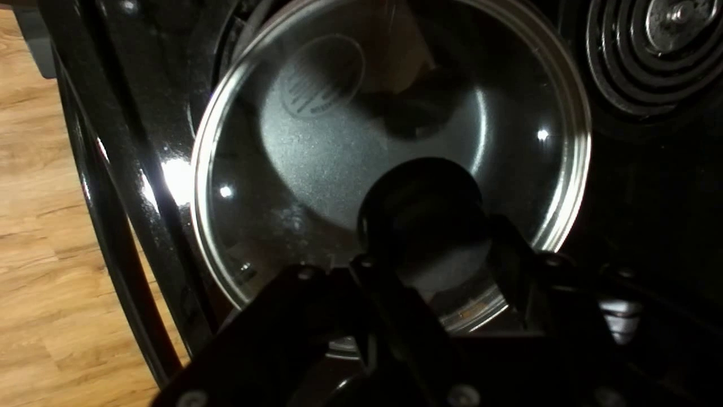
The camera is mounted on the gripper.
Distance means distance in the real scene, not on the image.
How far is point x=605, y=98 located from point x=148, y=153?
about 33.2 centimetres
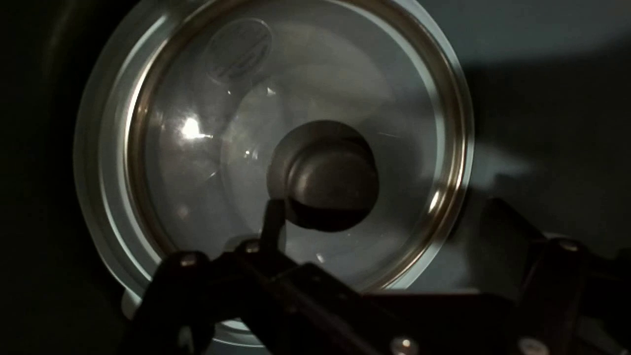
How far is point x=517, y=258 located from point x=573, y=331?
about 6.3 centimetres
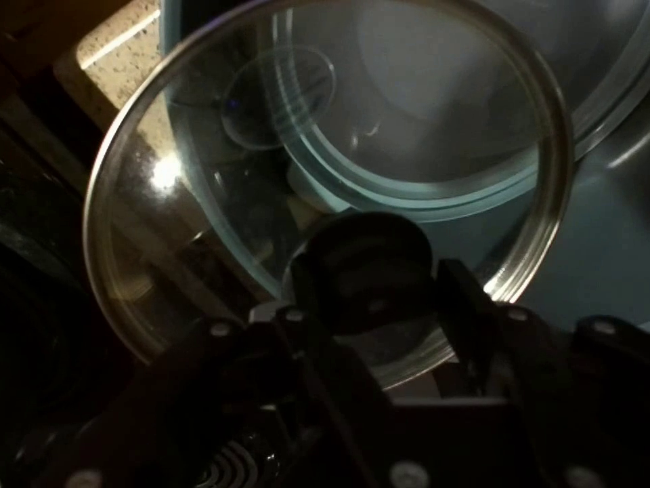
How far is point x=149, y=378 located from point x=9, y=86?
about 23.9 centimetres
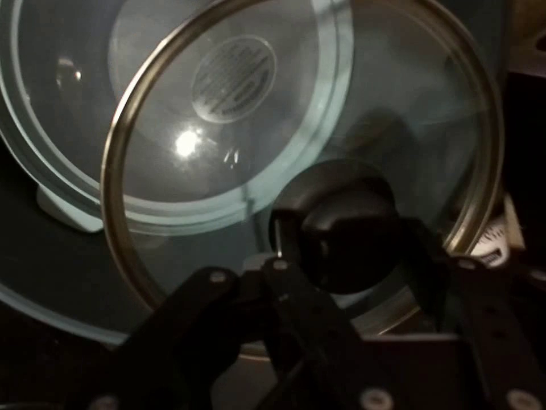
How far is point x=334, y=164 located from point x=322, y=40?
about 6.1 centimetres
